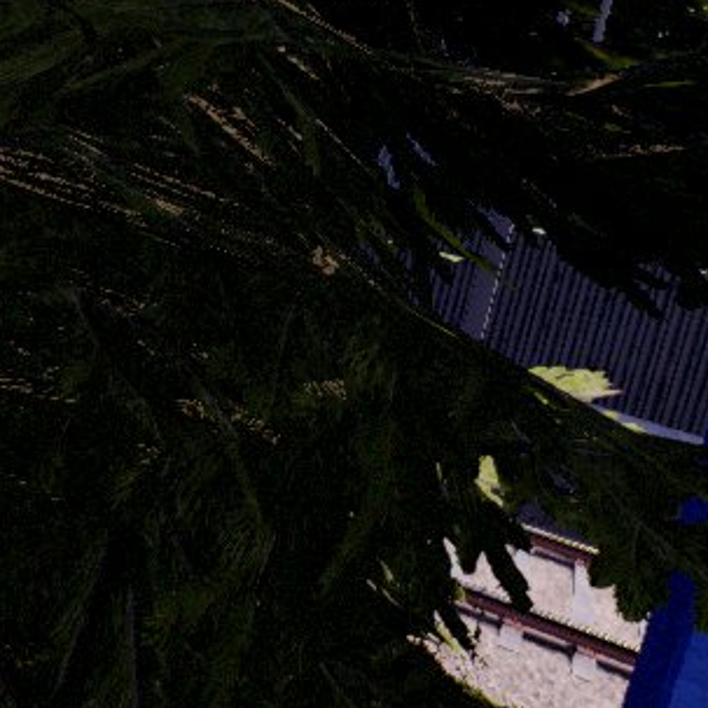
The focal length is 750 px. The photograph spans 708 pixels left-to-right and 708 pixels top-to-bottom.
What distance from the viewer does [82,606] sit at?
290 centimetres

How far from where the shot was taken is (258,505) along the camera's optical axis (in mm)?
2419

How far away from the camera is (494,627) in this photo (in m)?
8.42

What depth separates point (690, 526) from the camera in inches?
110

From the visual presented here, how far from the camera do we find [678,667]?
482 cm

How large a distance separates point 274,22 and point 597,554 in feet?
7.25

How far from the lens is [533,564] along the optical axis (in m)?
10.1

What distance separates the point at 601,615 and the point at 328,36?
8376 mm

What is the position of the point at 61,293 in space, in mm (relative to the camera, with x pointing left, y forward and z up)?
(995, 2566, 226)

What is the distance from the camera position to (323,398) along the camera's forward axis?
7.46 ft

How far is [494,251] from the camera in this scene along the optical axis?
6.20 metres

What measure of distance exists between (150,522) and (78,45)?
211 centimetres

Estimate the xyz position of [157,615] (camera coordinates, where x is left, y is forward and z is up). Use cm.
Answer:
(58, 234, -75)

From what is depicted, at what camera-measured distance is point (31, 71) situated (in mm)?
1800

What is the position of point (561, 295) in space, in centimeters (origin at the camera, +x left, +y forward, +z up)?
(-328, 1168, 100)
